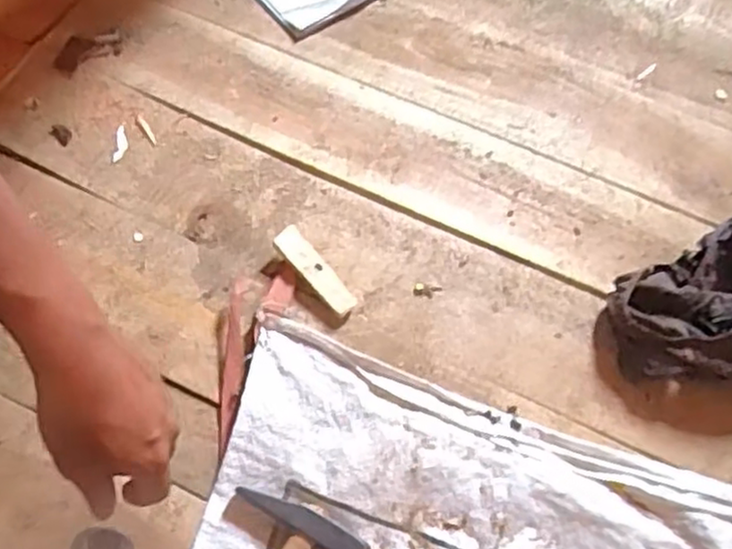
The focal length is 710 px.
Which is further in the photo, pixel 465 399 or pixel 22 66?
pixel 22 66

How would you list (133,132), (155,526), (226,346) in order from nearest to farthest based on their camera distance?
1. (155,526)
2. (226,346)
3. (133,132)

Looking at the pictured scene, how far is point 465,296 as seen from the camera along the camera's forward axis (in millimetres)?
716

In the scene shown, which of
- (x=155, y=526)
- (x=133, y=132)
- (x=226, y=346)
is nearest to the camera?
(x=155, y=526)

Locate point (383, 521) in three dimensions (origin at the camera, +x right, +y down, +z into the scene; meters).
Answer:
(0.013, 0.211, 0.597)

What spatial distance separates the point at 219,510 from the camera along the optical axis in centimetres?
58.3

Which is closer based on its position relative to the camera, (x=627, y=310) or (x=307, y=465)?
(x=307, y=465)

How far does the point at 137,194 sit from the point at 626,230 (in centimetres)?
50.3

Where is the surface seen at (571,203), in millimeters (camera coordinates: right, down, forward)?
(209, -71, 788)

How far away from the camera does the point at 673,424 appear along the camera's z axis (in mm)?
688

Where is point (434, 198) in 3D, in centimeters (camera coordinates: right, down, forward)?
(6.6, -7.7, 77.0)

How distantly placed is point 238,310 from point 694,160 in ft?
1.73

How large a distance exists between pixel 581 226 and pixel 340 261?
255 mm

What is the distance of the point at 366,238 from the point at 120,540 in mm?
369

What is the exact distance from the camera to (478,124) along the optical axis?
2.684 ft

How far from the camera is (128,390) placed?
37.3cm

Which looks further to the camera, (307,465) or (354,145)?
(354,145)

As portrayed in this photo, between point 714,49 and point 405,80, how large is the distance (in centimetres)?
36.9

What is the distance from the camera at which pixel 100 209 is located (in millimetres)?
689

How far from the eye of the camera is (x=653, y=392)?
690mm

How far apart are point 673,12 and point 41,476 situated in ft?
2.88

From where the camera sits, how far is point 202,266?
680 millimetres

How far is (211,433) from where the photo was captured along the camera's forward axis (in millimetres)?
609
